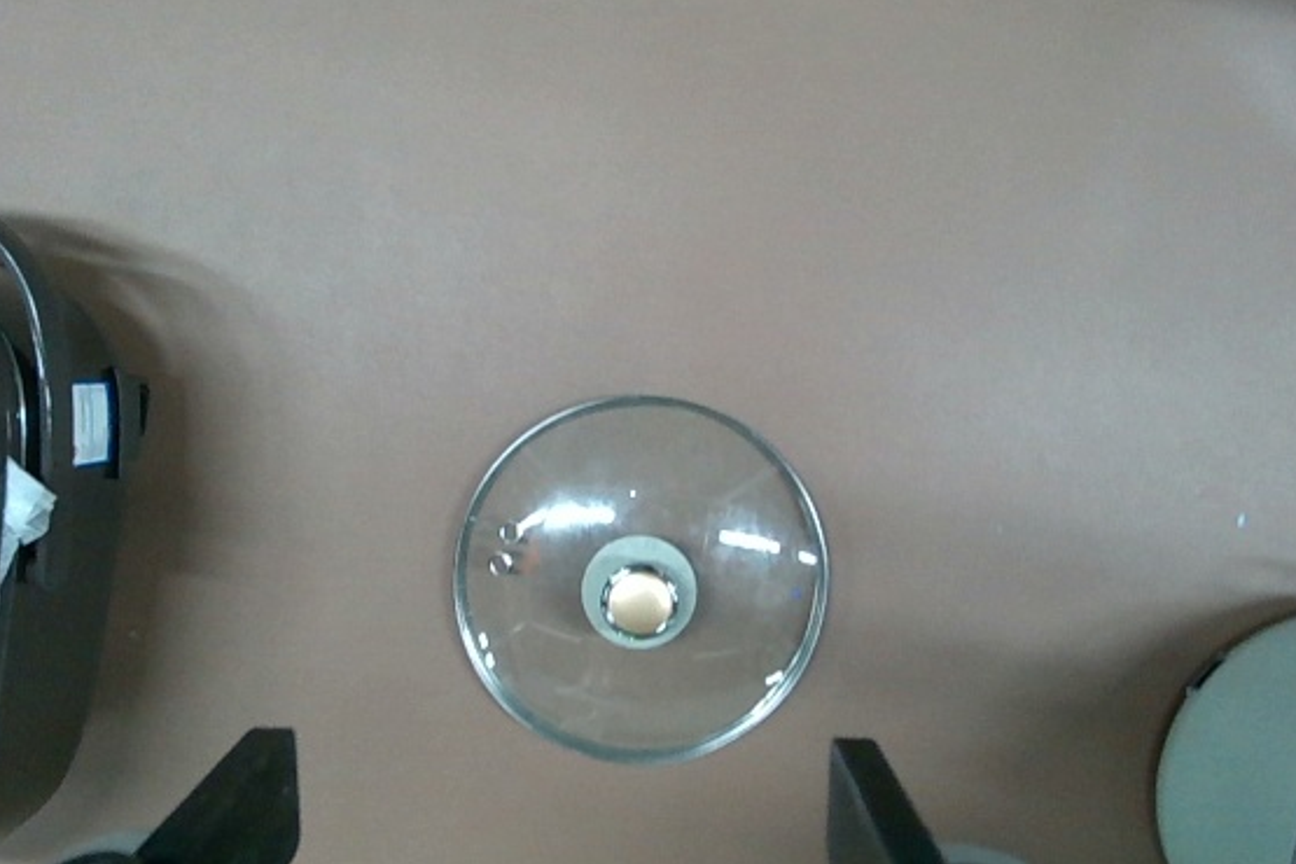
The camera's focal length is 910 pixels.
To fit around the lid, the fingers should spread 238 mm.
